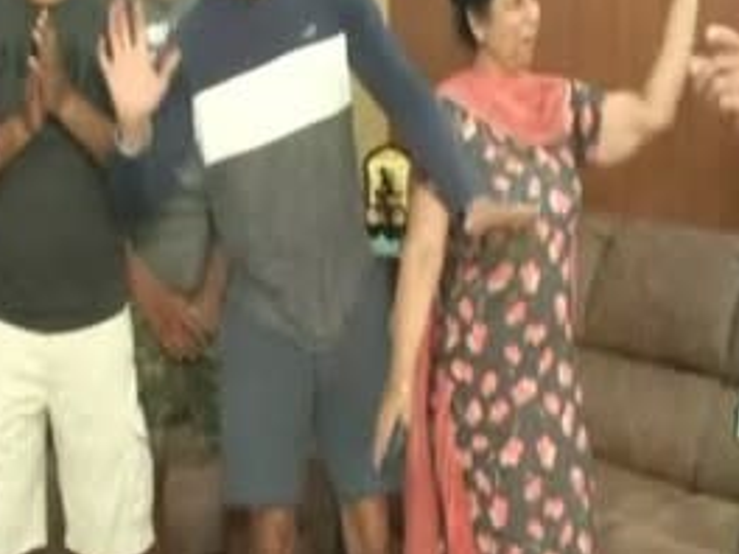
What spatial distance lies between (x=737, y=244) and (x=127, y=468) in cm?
146

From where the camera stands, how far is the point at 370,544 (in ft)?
8.61

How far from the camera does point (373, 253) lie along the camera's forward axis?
8.61ft

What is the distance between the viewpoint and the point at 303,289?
8.21 ft

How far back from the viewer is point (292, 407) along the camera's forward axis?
254cm

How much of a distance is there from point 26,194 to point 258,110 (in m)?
0.48

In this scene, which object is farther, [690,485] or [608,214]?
[608,214]

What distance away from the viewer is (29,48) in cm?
268

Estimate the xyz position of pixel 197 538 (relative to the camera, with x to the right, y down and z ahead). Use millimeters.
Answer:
(-371, 564, 3281)

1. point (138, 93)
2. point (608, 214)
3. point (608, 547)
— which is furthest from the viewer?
point (608, 214)

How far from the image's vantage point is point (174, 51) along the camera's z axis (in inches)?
99.1

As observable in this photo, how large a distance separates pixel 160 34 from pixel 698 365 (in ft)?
4.55

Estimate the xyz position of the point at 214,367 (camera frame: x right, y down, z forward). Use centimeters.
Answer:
(-33, 19, 321)

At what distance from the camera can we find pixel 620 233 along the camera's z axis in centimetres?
367

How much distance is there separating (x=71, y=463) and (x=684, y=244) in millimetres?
1510

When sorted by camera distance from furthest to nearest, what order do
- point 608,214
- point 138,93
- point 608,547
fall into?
1. point 608,214
2. point 608,547
3. point 138,93

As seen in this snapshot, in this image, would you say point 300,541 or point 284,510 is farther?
point 300,541

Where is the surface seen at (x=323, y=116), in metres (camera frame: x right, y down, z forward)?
(-0.08, -0.27, 2.51)

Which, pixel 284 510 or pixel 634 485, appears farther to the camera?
pixel 634 485

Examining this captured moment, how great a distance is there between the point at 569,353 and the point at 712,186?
4.10 feet

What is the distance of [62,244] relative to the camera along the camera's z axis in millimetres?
2683

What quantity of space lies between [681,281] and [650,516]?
1.94ft

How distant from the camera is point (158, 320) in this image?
306 centimetres
